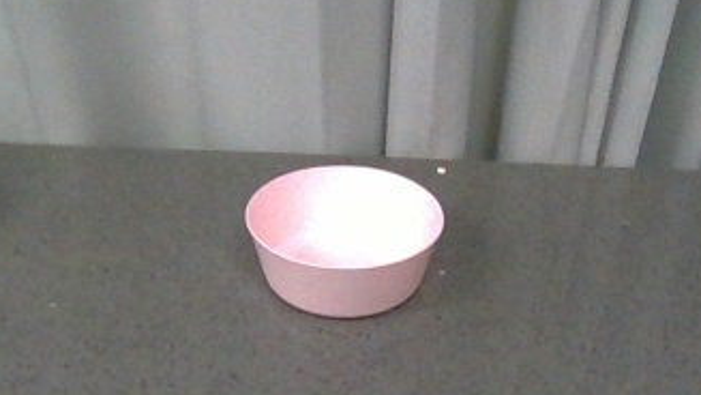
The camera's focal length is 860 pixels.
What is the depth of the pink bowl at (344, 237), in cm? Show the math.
Real size ≈ 11.3 cm
Edge pixels: (256, 241), (436, 241)
Size in pixels = 436 - 256 = 180 px
Distance from the camera = focal length × real size / size in pixels = 860 × 11.3 / 180 = 54.0 cm
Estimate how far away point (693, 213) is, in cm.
63.5
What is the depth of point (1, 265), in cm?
57.0
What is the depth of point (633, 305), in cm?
53.5
